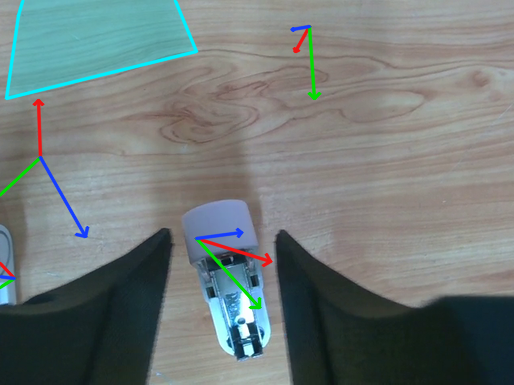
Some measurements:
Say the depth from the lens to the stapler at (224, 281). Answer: 15.7 centimetres
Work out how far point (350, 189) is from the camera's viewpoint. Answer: 17.9 centimetres
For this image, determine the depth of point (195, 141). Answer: 16.0 centimetres
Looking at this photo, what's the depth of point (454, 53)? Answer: 17.4 centimetres
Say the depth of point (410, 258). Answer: 19.4 centimetres
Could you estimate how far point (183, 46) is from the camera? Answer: 15.1 centimetres
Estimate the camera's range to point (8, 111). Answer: 14.2 centimetres
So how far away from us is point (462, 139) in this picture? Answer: 18.5 centimetres
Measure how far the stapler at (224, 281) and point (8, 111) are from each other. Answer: 12.1 centimetres
